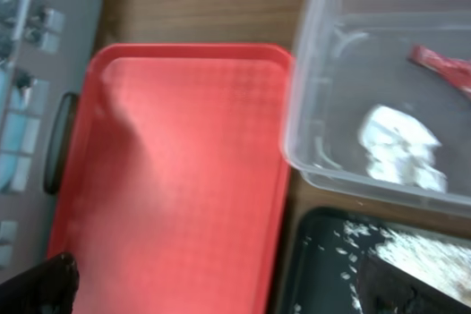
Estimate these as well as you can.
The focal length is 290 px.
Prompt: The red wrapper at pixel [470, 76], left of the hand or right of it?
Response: Right.

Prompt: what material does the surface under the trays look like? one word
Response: Wood

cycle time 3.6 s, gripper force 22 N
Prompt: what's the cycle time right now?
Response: The cycle time is 3.6 s.

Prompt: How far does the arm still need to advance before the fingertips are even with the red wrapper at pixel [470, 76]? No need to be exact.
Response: 0.20 m.

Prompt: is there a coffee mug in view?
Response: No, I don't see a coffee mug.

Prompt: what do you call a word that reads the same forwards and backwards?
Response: It's called a palindrome.

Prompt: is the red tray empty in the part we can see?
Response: Yes, nothing is in the visible part of the red tray.

